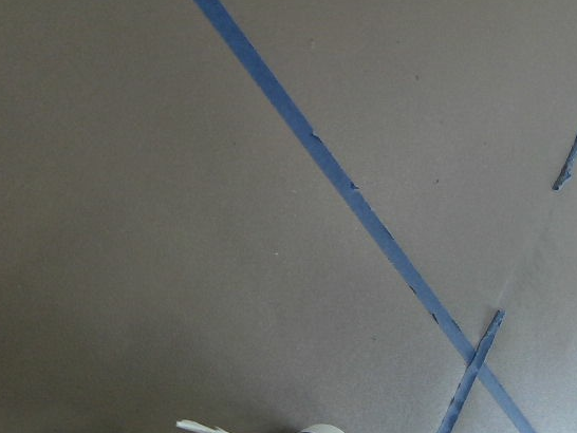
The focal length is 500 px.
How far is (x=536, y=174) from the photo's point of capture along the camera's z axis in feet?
1.149

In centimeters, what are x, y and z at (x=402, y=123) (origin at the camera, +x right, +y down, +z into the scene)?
(6.1, -5.0, 26.8)

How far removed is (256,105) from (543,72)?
0.856ft

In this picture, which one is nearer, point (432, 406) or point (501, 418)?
point (432, 406)

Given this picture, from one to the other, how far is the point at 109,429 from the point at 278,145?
12.8cm

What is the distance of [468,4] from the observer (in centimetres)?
31.6

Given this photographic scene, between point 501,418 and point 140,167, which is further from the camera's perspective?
point 501,418

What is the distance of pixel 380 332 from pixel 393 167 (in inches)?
3.36

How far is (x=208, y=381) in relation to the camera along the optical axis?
0.617 ft

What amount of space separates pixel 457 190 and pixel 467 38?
9.8 cm

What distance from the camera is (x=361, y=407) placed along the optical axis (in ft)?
0.765

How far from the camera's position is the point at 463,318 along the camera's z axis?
0.286m

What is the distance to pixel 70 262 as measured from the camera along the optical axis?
16.3 cm

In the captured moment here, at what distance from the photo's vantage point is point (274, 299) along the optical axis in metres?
0.209

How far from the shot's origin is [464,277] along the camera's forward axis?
0.290 metres

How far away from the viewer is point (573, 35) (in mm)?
404

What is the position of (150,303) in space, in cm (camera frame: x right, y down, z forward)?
(-4.9, 3.1, 17.8)

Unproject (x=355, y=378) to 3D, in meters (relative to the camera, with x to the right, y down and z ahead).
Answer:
(0.032, 0.077, 0.233)

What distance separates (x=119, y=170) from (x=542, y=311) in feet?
0.982

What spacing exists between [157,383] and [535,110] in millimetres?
317

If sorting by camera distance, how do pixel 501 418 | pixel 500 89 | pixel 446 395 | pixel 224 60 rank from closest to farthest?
1. pixel 224 60
2. pixel 446 395
3. pixel 501 418
4. pixel 500 89

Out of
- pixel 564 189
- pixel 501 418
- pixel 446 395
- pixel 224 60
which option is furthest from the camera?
pixel 564 189

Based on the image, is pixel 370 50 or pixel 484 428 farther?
pixel 484 428
